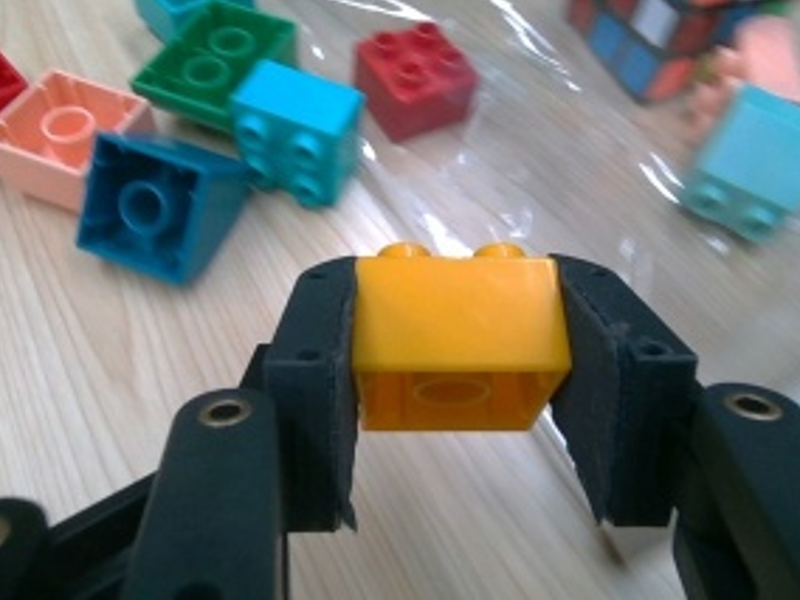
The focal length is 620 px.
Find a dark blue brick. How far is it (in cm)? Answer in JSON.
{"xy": [153, 207], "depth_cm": 16.7}
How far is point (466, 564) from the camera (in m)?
0.14
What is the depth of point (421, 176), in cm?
20.0
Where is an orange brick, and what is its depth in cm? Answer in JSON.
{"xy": [460, 339], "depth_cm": 9.1}
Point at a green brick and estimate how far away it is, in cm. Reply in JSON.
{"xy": [215, 69], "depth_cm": 18.7}
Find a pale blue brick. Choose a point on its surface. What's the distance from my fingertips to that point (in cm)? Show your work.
Where the fingertips would meet: pixel (450, 298), depth ≈ 11.2 cm
Pale blue brick: pixel (759, 156), depth ≈ 18.4 cm
Forward = object depth - fingertip depth = 18.4 - 11.2 = 7.2 cm
Right of the fingertips ≈ 9.9 cm
Down from the fingertips ≈ -3.9 cm
Distance = sqrt(forward^2 + right^2 + down^2) = sqrt(7.2^2 + 9.9^2 + (-3.9)^2) = 12.8 cm
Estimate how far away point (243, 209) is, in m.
0.18
